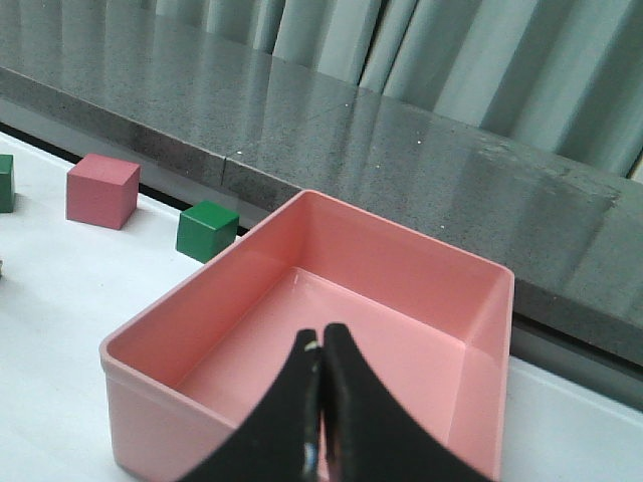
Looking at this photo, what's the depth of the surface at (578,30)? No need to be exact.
101 centimeters.
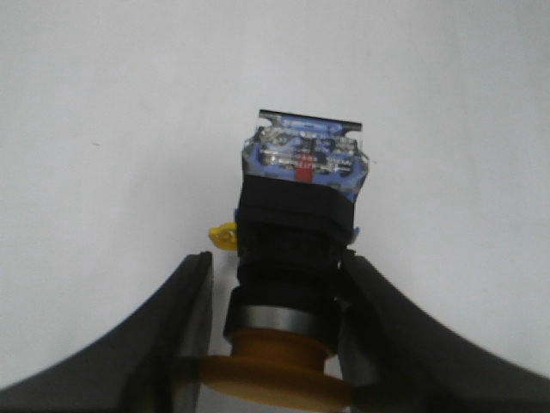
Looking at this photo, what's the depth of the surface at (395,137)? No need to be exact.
16 centimeters.
